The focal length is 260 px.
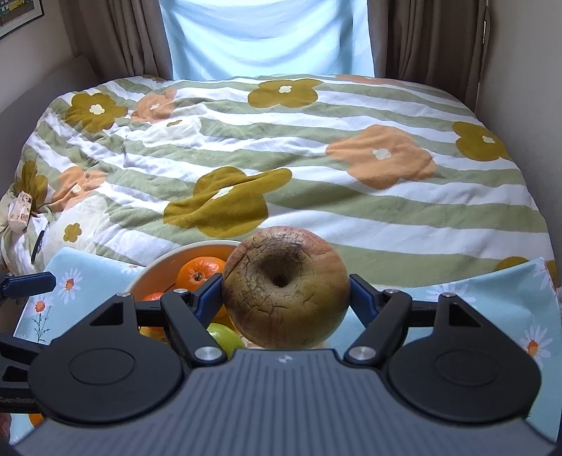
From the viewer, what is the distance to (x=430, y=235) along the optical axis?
461mm

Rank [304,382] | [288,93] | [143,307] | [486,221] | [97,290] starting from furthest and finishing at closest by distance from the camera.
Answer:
[288,93]
[486,221]
[97,290]
[143,307]
[304,382]

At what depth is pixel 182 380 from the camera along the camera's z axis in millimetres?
47

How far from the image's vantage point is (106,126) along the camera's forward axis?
0.877 meters

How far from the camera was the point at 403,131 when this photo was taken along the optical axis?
688 millimetres

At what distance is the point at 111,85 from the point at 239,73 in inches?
28.11

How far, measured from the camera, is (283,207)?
54.0cm

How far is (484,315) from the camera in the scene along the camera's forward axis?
0.196 m

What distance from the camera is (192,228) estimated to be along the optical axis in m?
0.528

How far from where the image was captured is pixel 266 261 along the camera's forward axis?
118 millimetres

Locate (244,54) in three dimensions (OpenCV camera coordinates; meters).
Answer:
(-0.208, -0.865, 1.206)

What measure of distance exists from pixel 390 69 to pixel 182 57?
1150 mm

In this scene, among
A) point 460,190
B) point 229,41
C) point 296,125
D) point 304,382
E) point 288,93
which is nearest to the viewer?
point 304,382

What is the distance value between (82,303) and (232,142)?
2.004 ft

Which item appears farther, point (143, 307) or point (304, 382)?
point (143, 307)

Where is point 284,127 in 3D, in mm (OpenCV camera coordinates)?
(3, -262, 750)

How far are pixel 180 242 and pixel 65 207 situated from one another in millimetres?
524

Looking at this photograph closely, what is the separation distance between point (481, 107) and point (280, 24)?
1063 millimetres

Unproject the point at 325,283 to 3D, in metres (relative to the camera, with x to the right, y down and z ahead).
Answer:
(0.018, 0.029, 0.110)

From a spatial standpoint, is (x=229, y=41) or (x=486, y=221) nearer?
(x=486, y=221)

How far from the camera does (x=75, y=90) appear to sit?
0.984 metres

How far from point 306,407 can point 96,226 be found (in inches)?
29.64

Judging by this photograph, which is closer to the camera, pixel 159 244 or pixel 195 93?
pixel 159 244
